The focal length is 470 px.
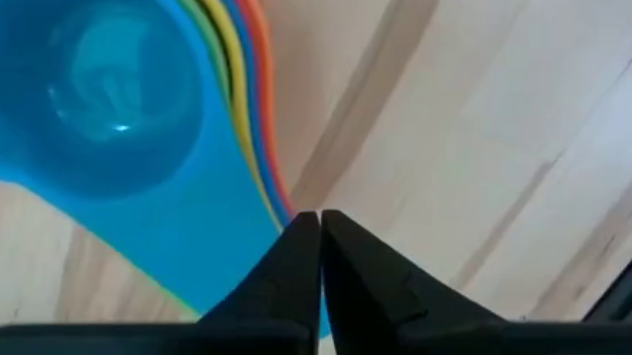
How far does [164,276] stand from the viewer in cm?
13.3

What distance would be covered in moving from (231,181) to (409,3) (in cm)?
9.2

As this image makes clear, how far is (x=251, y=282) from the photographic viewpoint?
70 mm

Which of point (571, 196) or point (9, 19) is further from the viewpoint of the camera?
point (571, 196)

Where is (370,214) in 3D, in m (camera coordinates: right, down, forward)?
(0.021, 0.015, 0.191)

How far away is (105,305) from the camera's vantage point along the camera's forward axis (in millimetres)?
195

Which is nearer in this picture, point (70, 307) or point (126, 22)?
point (126, 22)

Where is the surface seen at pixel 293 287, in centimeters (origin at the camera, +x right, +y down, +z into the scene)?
(-0.4, 1.6, 6.9)

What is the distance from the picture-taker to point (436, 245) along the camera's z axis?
0.20 metres

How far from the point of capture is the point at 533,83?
0.582ft

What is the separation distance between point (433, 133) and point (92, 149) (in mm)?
123

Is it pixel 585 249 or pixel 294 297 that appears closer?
pixel 294 297

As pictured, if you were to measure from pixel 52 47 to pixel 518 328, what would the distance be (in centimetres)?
14.7

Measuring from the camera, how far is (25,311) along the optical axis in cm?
19.2

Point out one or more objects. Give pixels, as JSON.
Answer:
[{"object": "stacked handles", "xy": [241, 264]}]

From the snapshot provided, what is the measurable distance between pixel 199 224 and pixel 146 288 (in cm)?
8.5

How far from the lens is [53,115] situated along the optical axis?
14.0 centimetres

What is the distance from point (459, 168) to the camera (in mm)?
187
